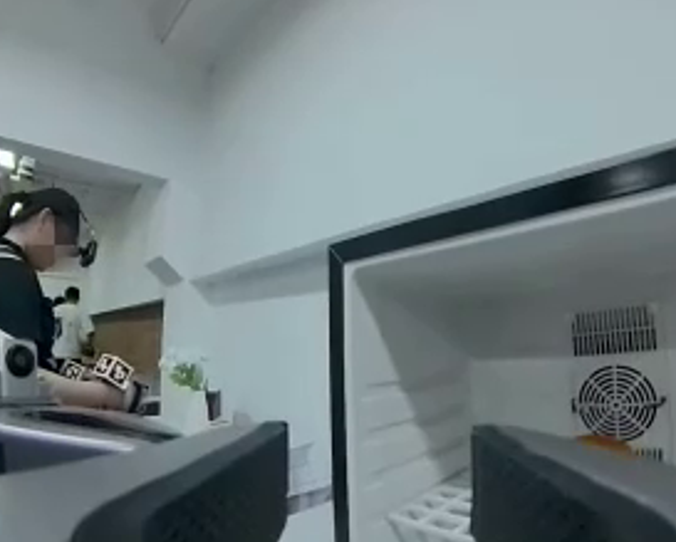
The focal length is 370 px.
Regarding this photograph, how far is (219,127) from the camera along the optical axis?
7.507 feet

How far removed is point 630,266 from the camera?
28.7 centimetres

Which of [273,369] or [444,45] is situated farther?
[273,369]

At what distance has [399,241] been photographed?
0.299m

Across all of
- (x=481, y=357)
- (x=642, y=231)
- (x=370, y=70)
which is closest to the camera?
(x=642, y=231)

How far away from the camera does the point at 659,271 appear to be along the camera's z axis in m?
0.296

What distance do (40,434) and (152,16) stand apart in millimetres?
3279

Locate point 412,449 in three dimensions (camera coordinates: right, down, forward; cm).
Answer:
(7.4, 18.3, 35.8)

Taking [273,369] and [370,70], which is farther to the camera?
[273,369]

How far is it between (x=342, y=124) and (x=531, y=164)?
2.542 ft

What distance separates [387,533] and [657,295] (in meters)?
0.360

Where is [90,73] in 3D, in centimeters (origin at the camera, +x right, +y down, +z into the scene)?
(-166.6, -128.4, 206.0)

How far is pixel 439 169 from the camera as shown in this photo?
1028 millimetres

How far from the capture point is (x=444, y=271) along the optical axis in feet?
1.046

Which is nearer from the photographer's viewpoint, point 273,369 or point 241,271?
point 273,369

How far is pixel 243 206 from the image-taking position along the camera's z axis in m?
1.882

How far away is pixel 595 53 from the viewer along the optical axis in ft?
2.275

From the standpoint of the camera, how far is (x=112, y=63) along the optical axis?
2.159m

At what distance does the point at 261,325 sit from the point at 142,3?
2.520 m

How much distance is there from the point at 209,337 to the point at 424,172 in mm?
1718

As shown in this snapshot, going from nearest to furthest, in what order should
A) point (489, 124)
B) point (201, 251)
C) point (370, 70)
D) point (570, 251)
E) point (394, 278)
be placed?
point (570, 251)
point (394, 278)
point (489, 124)
point (370, 70)
point (201, 251)

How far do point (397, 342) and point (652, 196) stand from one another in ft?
0.842

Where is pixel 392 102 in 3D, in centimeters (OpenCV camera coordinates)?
(18.2, -57.5, 118.9)
